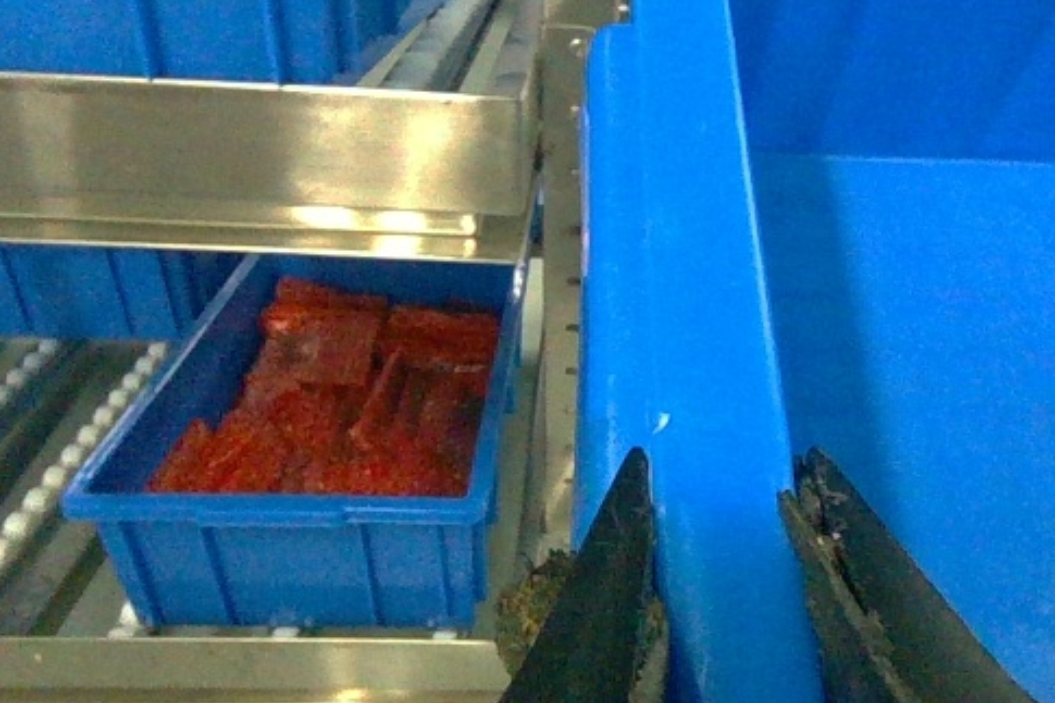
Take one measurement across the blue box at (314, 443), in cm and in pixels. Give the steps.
Actual size: about 34.9 cm
Opposite edges: (110, 435), (497, 451)
Apparent size = sqrt((497 - 110)^2 + (451 - 435)^2) = 387 px
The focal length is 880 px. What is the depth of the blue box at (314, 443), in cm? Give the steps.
Distance from the camera = focal length * actual size / apparent size = 880 * 34.9 / 387 = 79.4 cm
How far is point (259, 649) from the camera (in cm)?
74.0
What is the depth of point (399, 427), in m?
0.91
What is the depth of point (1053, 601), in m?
0.25
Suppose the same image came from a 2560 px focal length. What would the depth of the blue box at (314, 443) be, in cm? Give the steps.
Distance from the camera = focal length * actual size / apparent size = 2560 * 34.9 / 387 = 230.9 cm
